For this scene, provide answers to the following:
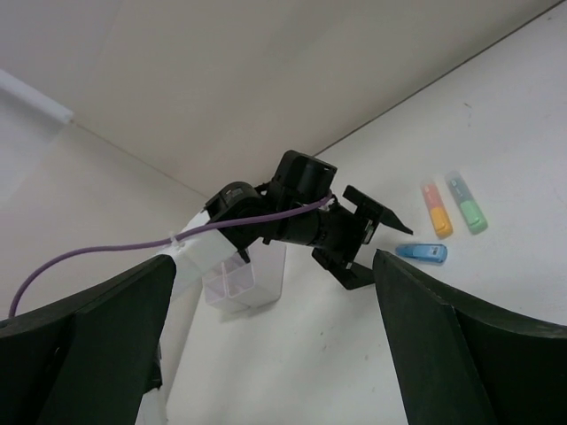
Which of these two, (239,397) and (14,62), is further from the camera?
(14,62)

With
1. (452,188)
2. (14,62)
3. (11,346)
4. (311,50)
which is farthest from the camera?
(14,62)

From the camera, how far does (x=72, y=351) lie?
7.9cm

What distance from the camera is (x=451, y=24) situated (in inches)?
25.41

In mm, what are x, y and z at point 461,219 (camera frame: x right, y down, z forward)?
(258, 6, 510)

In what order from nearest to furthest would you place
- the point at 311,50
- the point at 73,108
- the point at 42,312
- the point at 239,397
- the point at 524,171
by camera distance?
the point at 42,312 < the point at 524,171 < the point at 239,397 < the point at 311,50 < the point at 73,108

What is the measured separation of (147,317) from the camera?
0.394ft

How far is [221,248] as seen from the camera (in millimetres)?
426

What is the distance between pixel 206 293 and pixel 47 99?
0.711 metres

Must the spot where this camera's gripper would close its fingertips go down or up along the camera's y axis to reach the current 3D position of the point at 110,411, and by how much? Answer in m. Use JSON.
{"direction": "down", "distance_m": 0.035}

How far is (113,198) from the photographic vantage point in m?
1.023

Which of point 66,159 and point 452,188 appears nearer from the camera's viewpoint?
point 452,188

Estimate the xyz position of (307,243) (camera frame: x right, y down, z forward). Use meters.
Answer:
(0.031, 0.038, 0.474)

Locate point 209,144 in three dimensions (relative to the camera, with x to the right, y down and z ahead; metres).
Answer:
(-0.221, -0.205, 1.022)

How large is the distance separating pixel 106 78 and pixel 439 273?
0.886 meters

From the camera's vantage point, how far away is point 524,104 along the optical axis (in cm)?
52.6

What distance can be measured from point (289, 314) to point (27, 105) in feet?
3.031

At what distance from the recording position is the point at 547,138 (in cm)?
46.9

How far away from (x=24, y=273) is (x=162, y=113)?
0.516 metres

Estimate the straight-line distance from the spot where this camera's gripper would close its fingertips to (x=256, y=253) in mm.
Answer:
605

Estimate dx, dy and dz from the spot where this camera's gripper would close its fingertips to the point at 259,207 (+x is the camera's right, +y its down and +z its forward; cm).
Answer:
(-2.6, -2.8, 27.1)

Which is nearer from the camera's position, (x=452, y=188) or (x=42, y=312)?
(x=42, y=312)

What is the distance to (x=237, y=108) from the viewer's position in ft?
2.933

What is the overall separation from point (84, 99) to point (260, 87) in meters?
0.507

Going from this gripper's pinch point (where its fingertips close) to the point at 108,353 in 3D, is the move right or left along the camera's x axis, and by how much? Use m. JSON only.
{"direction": "left", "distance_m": 0.043}

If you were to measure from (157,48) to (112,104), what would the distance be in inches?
10.18

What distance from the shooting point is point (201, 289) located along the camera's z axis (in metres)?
1.100
